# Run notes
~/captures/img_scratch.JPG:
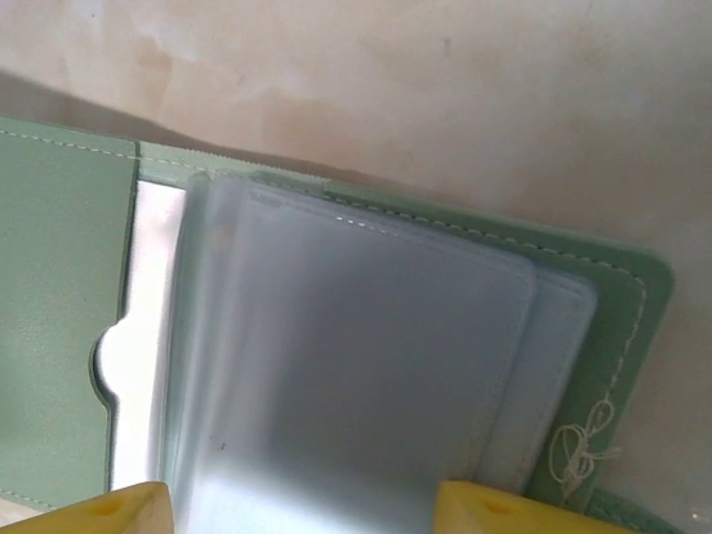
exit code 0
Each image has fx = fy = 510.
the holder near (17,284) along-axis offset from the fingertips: 0.046 m
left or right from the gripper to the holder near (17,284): left
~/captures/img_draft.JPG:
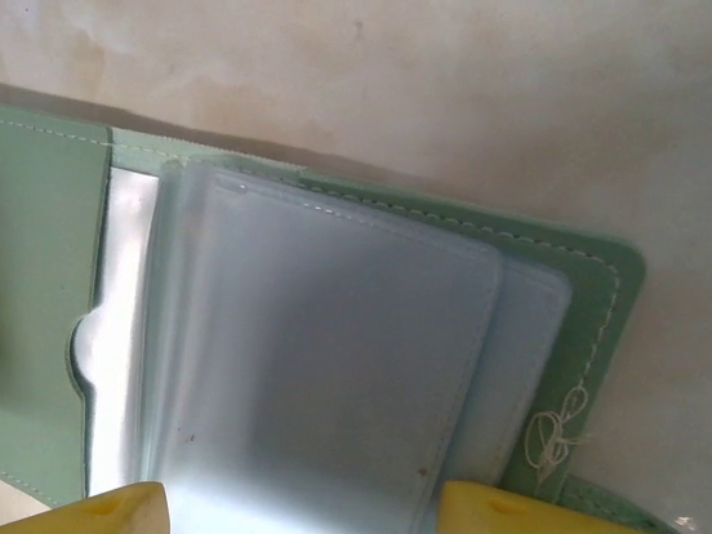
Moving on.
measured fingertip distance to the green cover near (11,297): 0.090 m
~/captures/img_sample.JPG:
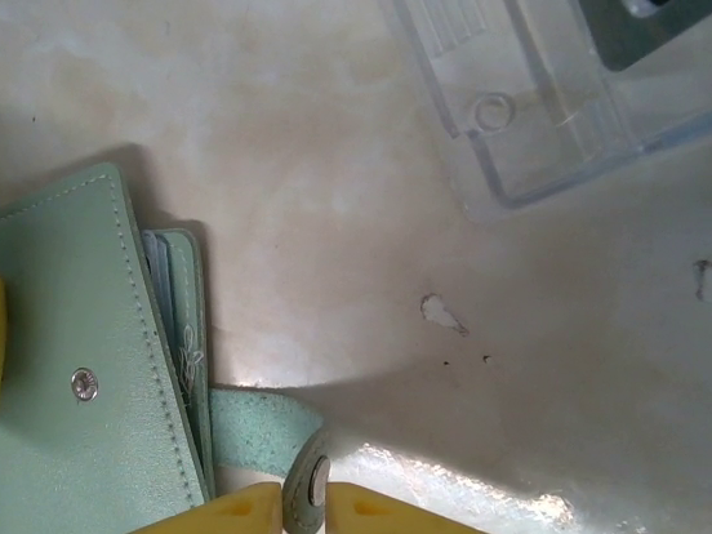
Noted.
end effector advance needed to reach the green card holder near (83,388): 0.041 m
